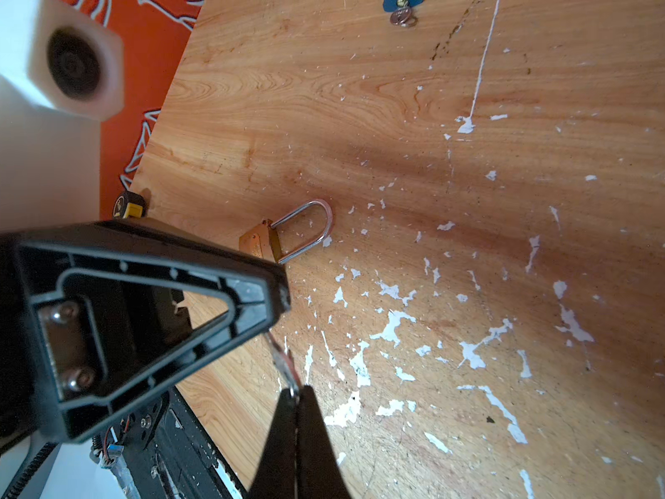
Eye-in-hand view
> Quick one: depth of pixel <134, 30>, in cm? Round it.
48cm or so.
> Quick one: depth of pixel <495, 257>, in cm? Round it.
20cm or so.
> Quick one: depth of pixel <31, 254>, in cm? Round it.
7cm or so.
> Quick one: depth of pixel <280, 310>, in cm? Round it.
9cm or so.
